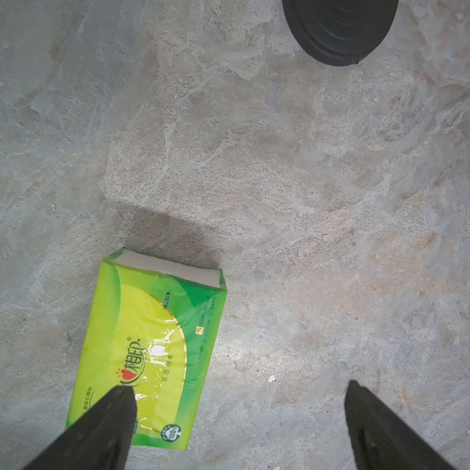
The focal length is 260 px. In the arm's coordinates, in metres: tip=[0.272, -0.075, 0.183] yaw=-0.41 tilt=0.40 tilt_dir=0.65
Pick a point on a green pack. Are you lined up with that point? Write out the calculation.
Green pack: pixel (159, 300)
Spot straight below the gripper: (213, 300)
Offset right in the image ≈ -0.039 m
Offset up in the image ≈ 0.003 m
Image right, in the arm's axes = (cos(yaw), sin(yaw)) = (cos(-0.41), sin(-0.41)) = (0.917, -0.399)
Image up, in the arm's axes = (-sin(yaw), cos(yaw)) = (0.399, 0.917)
Move = offset right × image right + offset up × image up = -0.039 × (0.917, -0.399) + 0.003 × (0.399, 0.917) = (-0.035, 0.018) m
New position = tip + move = (0.272, -0.075) + (-0.035, 0.018) = (0.237, -0.057) m
Length of the move = √((-0.035)² + 0.018²) = 0.039 m
Lined up (within 0.02 m)? 0.039 ≥ 0.02, so no
